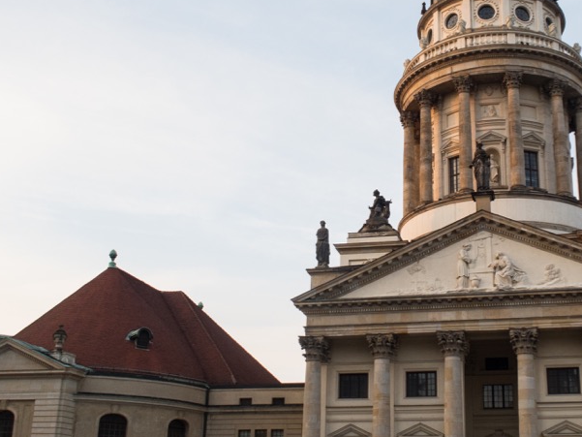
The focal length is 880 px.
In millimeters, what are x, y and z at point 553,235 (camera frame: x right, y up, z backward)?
(12671, -836, -41464)

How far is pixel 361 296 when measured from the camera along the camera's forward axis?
145 ft

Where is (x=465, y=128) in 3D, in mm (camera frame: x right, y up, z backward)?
(11104, 5742, -55232)

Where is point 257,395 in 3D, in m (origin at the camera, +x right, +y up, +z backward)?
(-1.86, -10.02, -50.05)

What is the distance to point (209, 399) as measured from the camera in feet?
166

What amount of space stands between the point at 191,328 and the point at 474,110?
906 inches

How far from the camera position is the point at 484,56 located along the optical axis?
55559 millimetres

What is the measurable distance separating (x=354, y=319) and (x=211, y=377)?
40.3 feet

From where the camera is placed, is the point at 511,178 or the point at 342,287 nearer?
the point at 342,287

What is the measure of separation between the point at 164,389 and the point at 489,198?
810 inches

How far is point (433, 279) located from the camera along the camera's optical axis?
4357 centimetres

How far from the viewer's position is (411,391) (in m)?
43.9

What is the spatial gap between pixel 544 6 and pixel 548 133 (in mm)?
10422

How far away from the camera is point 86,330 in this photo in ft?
166

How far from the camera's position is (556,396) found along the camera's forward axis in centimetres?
4158

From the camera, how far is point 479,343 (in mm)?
45262

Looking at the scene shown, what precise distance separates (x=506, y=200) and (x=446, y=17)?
16.0 meters

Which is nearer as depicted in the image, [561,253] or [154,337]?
[561,253]

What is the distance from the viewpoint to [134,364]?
4879 cm

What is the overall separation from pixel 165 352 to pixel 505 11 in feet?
103

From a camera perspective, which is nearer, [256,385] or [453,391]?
[453,391]
